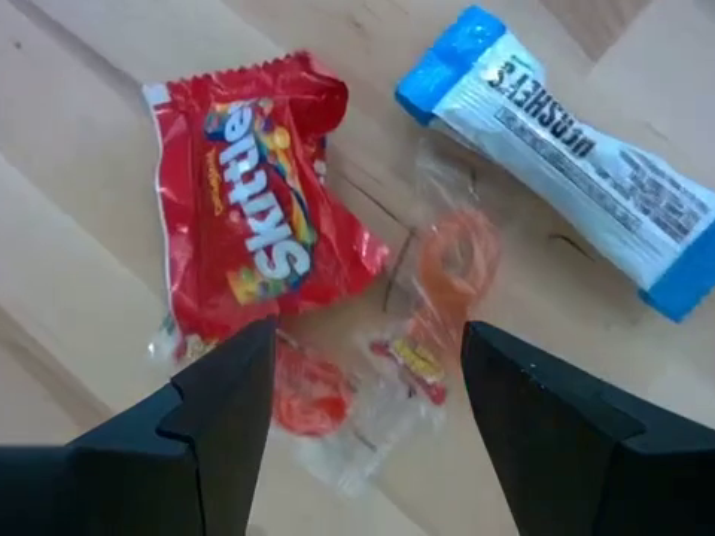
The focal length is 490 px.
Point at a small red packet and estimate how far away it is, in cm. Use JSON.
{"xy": [273, 252], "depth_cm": 13.2}
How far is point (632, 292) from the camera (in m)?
0.13
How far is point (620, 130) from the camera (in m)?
0.13
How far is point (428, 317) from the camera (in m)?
0.14
